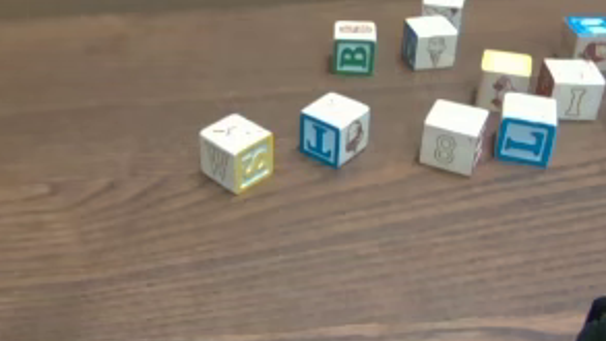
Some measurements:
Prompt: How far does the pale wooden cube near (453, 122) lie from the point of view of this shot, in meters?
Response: I'd say 0.383 meters.

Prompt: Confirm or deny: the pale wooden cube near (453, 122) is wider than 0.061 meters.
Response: no

